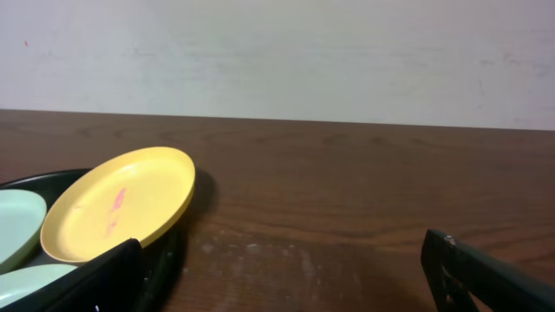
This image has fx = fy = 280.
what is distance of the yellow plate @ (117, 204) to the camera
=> 0.362 meters
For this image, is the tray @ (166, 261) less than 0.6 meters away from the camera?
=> yes
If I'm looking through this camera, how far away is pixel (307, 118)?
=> 0.624 meters
